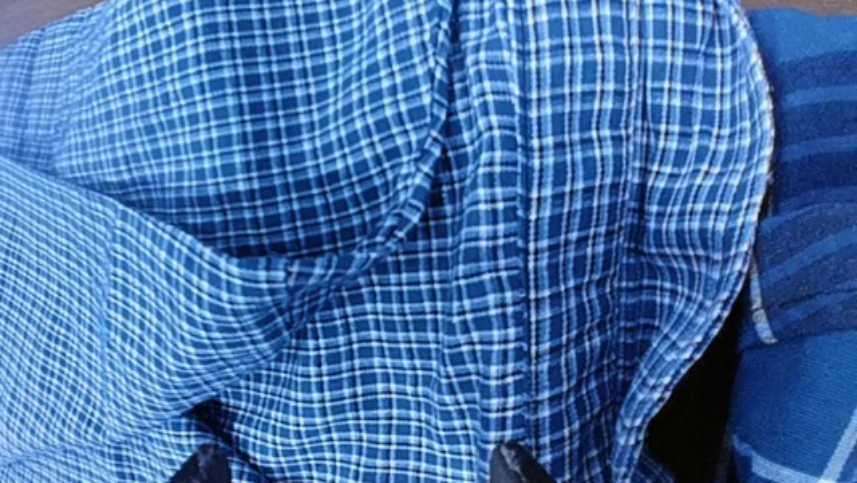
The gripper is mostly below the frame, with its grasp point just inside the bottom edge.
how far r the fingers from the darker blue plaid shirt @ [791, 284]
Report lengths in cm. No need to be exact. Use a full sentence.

The distance from the fingertips to the darker blue plaid shirt @ [791, 284] is 8 cm.

